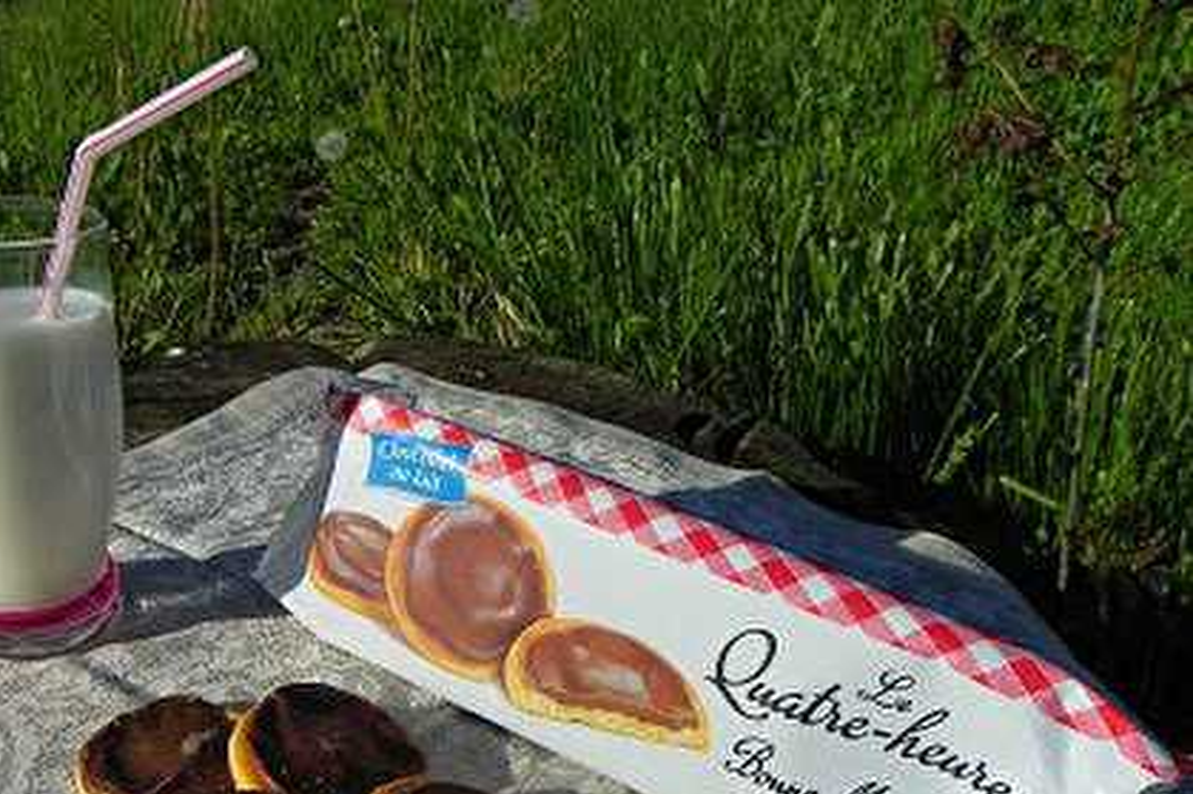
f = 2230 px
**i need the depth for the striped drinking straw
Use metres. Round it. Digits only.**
0.55

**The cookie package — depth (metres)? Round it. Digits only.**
0.53

